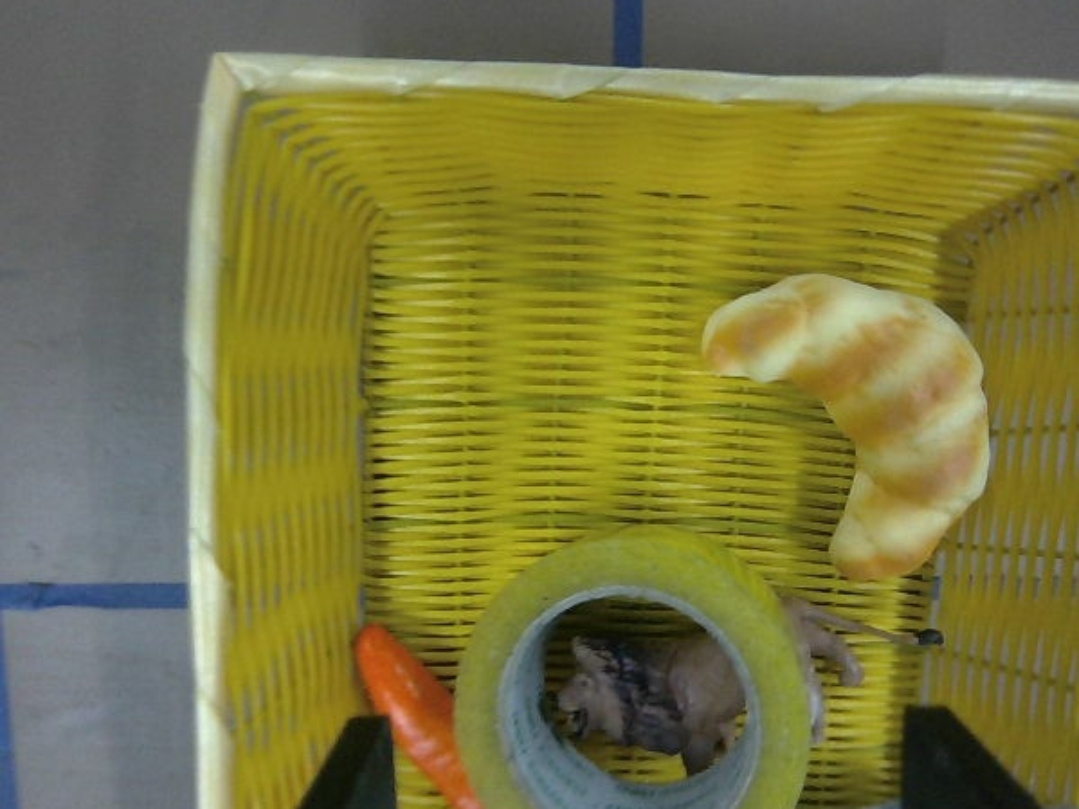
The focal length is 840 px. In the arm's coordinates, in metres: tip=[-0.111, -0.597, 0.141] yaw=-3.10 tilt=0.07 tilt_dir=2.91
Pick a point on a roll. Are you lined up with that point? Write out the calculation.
Roll: pixel (553, 804)
Spot straight below the gripper: (600, 581)
Offset right in the picture ≈ -0.016 m
Offset up in the picture ≈ -0.072 m
Picture right, in the arm's axes = (cos(yaw), sin(yaw)) = (cos(-3.10), sin(-3.10)) = (-0.999, -0.042)
Picture up, in the arm's axes = (-sin(yaw), cos(yaw)) = (0.042, -0.999)
Move = offset right * picture right + offset up * picture up = -0.016 * (-0.999, -0.042) + (-0.072) * (0.042, -0.999) = (0.013, 0.073) m
New position = tip + move = (-0.111, -0.597) + (0.013, 0.073) = (-0.098, -0.524) m
Distance to move = sqrt(0.013^2 + 0.073^2) = 0.074 m
Lined up (within 0.02 m)? 0.074 >= 0.02, so no
